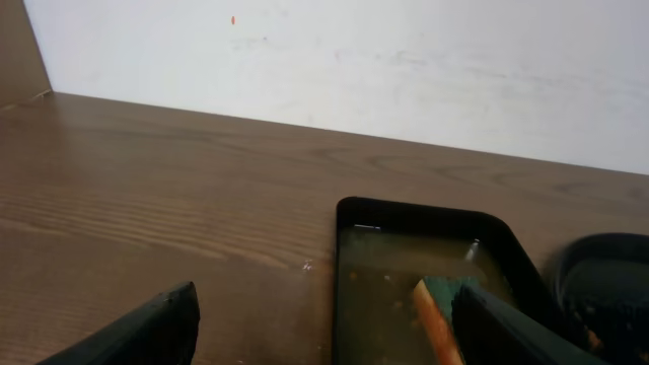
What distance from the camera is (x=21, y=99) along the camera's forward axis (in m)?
0.565

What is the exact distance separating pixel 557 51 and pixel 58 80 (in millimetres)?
863

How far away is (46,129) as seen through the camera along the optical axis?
19.34 inches

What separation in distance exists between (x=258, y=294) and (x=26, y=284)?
0.618 ft

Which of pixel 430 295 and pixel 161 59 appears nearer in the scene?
pixel 430 295

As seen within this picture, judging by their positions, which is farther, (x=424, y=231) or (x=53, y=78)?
(x=53, y=78)

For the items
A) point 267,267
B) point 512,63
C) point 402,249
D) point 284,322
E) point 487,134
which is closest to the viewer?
point 284,322

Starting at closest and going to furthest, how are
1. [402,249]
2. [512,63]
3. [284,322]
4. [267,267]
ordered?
[284,322] < [267,267] < [402,249] < [512,63]

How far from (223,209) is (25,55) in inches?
19.77

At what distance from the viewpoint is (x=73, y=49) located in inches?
22.42

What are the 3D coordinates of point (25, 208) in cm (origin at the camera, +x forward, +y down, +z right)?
(34.3, 2.6, -31.7)

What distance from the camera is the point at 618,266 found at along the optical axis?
14.62 inches

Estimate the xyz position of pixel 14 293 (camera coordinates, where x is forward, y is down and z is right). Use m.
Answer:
(0.260, 0.088, -0.249)

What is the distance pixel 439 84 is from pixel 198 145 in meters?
0.404

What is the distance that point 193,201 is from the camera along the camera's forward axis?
0.386 meters

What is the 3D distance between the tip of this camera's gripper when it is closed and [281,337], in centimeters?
18.6

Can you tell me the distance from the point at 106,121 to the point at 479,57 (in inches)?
24.19

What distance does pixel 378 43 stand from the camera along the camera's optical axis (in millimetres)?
525

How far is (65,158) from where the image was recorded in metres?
0.431

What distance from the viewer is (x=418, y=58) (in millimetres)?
533

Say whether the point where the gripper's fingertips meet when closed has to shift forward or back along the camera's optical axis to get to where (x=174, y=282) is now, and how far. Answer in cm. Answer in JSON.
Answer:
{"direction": "forward", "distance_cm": 19.2}

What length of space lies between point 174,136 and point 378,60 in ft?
1.149

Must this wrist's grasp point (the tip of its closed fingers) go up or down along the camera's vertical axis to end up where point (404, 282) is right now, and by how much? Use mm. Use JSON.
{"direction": "down", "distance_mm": 61}

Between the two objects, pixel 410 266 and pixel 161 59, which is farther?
pixel 161 59

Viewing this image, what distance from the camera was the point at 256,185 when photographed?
0.431m

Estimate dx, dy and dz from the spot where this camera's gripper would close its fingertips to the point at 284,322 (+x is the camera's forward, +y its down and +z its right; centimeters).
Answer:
(17.2, 8.0, -3.4)

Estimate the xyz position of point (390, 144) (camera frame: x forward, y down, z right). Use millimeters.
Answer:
(591, -70, 114)
